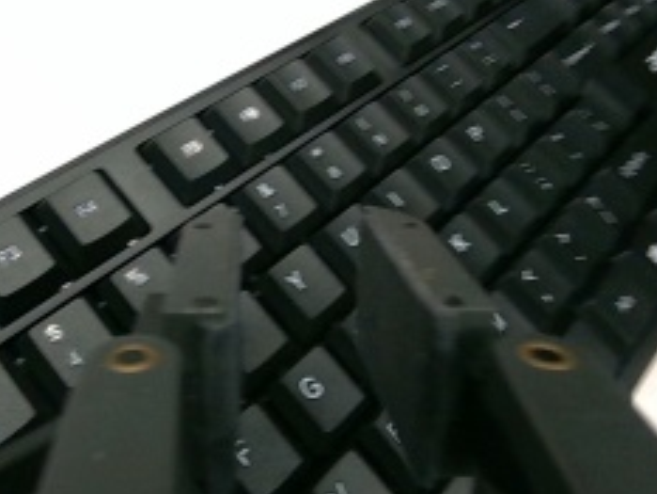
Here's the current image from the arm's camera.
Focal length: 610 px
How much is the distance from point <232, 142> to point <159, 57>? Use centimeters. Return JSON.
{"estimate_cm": 5.2}
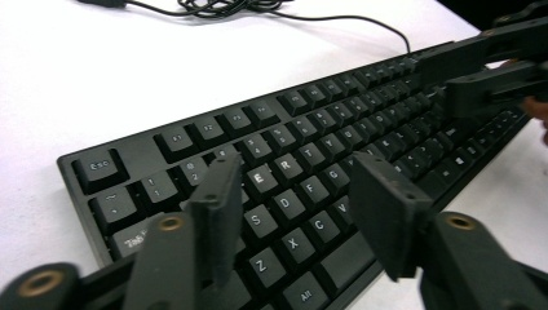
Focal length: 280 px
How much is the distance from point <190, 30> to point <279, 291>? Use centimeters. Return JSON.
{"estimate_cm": 22.1}
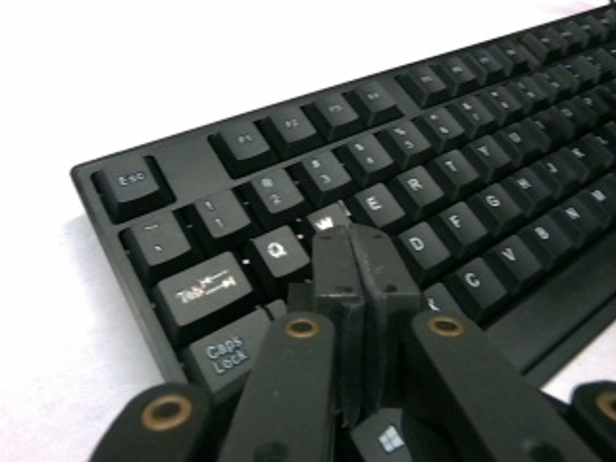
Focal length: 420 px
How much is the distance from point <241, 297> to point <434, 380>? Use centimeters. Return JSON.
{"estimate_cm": 6.5}
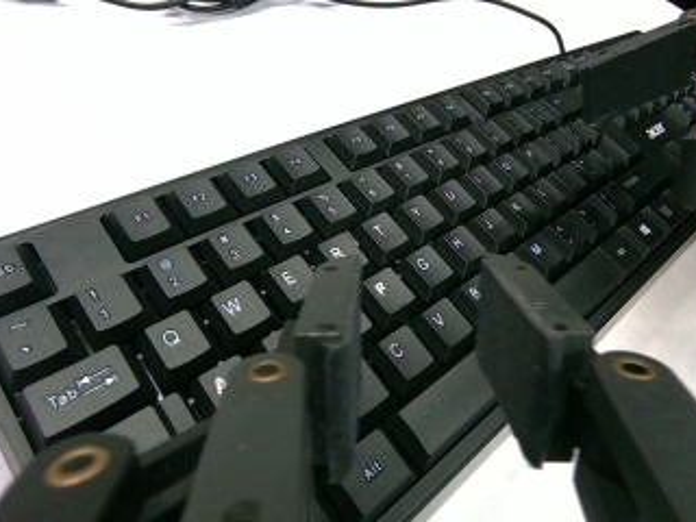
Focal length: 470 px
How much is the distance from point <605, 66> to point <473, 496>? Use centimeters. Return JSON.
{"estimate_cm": 15.3}
